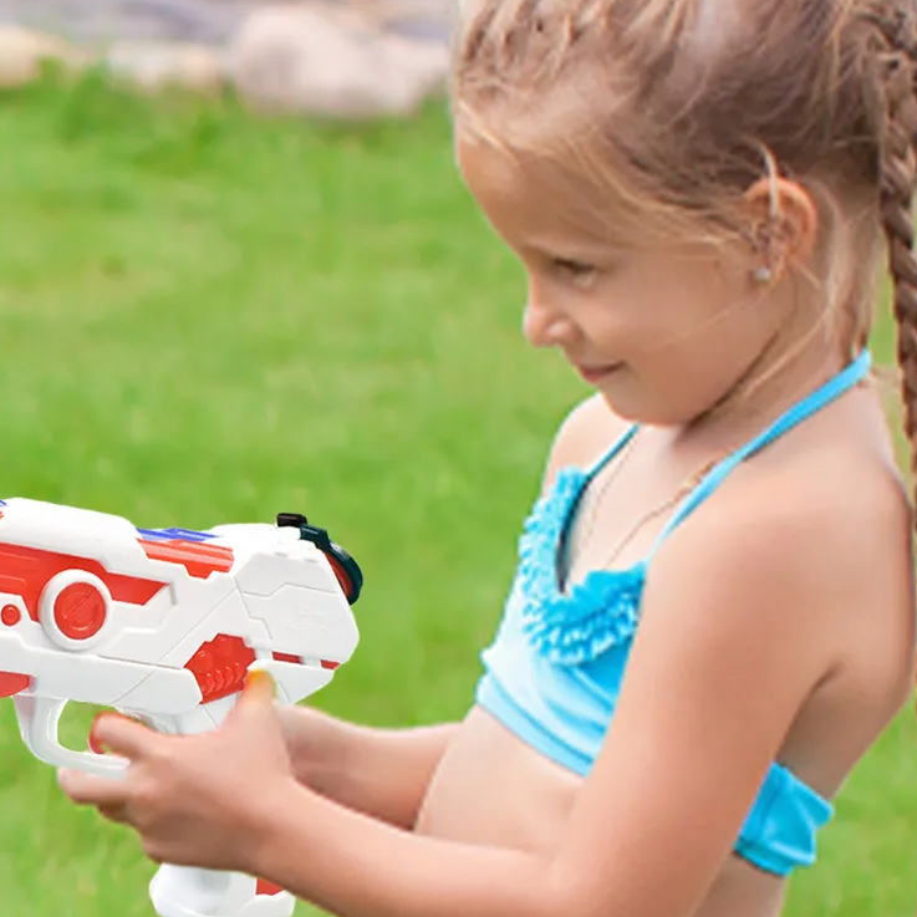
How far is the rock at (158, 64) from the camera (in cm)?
826.6
